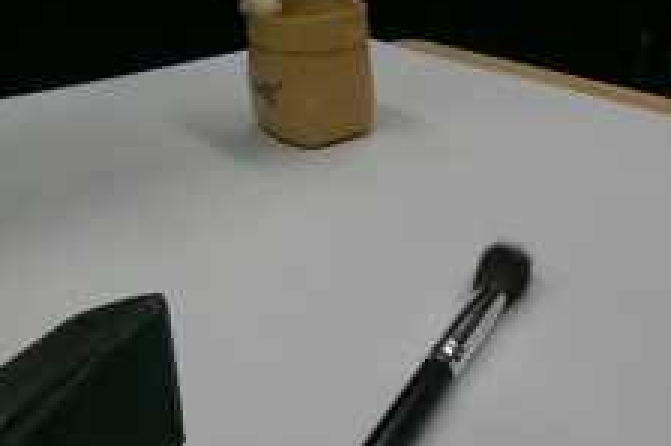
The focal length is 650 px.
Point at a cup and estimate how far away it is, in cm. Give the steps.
Position in the image: (313, 70)
Edges: (250, 74), (370, 64)
Apparent size = √((370 − 250)² + (74 − 64)²) = 120 px
Physical size ≈ 7.2 cm
Depth = focal length × physical size / apparent size = 650 × 7.2 / 120 = 39.0 cm
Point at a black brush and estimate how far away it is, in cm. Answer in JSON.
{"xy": [411, 405], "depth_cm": 19.4}
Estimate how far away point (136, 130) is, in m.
0.424
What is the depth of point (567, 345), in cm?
23.5
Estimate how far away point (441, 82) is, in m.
0.510
